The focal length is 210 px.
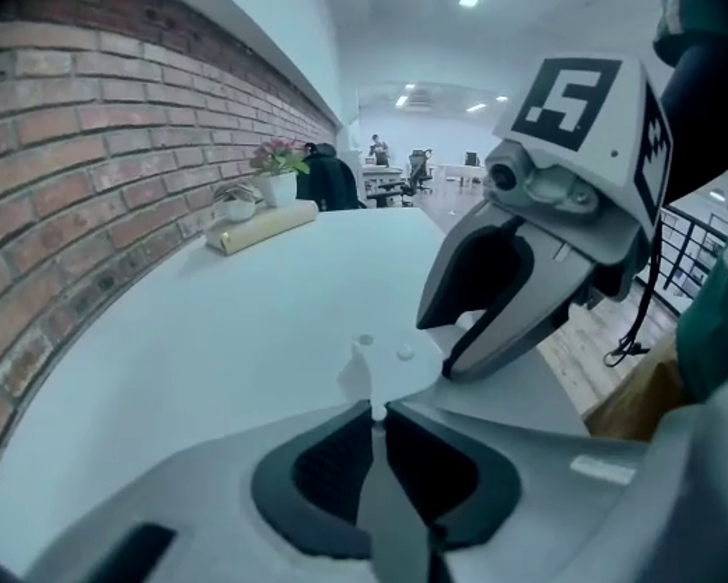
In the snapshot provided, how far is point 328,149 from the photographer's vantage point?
1.52m

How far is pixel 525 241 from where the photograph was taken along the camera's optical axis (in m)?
0.10

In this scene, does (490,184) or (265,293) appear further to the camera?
(265,293)

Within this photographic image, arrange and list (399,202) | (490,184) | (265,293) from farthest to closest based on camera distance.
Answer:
(399,202) > (265,293) > (490,184)

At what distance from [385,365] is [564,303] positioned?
10.9 centimetres

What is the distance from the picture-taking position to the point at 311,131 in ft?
5.14

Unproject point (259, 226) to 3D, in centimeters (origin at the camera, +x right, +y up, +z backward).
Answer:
(-19.7, 12.4, -37.2)

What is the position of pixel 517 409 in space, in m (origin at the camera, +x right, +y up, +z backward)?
(0.100, -0.077, -0.107)

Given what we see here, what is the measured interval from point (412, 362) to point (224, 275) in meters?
0.29

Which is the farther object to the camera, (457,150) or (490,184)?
(457,150)

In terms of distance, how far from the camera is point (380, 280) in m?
0.24

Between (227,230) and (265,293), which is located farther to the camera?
(227,230)

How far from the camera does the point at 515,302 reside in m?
0.10

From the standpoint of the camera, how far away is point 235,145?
0.62 m

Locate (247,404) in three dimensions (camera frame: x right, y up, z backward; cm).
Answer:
(-8.0, -7.6, -12.3)

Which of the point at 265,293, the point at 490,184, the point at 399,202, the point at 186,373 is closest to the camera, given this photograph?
the point at 490,184

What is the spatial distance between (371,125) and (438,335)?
5.62 metres

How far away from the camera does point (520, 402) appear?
4.36 inches

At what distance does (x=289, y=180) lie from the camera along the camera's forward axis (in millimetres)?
416

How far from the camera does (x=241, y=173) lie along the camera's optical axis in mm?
675

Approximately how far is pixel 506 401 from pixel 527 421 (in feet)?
0.06

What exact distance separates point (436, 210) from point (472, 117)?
316.1 cm

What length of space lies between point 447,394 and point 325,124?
2827 millimetres
